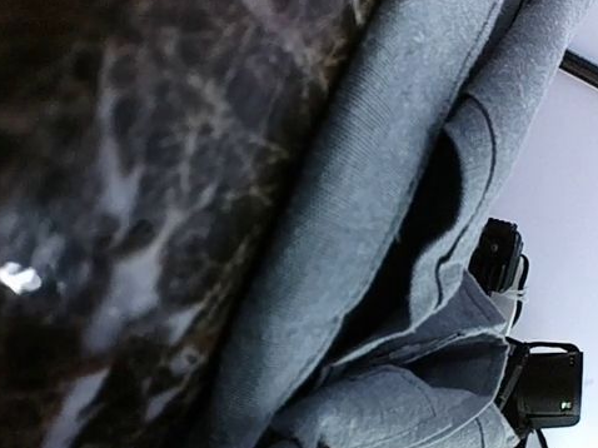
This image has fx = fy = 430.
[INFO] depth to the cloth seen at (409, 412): 0.101 m
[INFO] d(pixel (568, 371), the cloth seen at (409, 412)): 0.288 m
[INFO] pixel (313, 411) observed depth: 0.079 m
